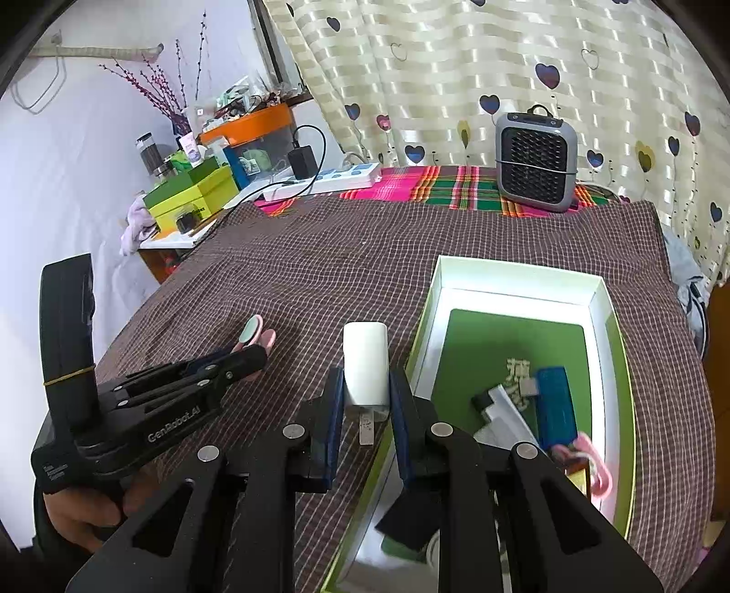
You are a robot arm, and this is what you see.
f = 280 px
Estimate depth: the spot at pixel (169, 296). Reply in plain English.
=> About 351 mm from the camera.
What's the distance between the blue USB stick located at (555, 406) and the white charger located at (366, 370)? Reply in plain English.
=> approx 121 mm
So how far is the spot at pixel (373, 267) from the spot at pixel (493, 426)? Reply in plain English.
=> That's roughly 199 mm.
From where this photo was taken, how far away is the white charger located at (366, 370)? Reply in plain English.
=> I'd estimate 113 mm.
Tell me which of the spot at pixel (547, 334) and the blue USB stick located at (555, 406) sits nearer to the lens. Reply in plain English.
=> The blue USB stick located at (555, 406).
